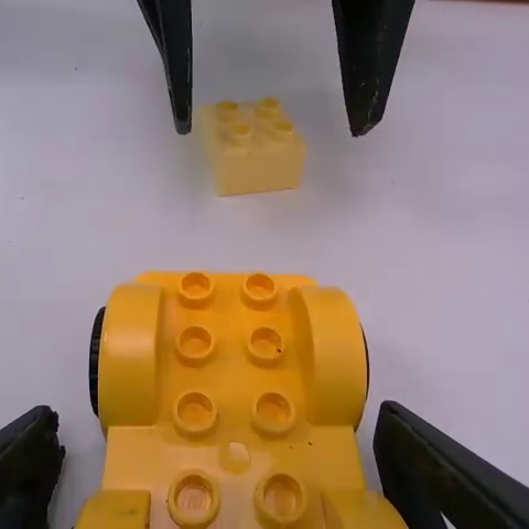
<question>At which pixel can you see a pale yellow plastic block, and how far away, in inches? Format: JSON</question>
<answer>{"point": [251, 165], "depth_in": 6.4}</answer>
